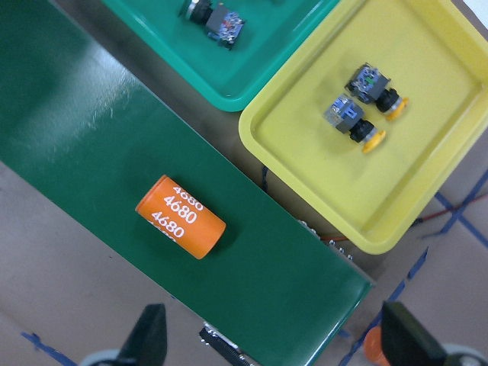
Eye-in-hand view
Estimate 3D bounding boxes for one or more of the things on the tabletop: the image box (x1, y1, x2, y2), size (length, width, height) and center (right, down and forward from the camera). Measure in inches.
- orange round object: [386, 98, 409, 121]; [1.3, 0.4, 1.1]; [8.0, -3.8, 18.5] in

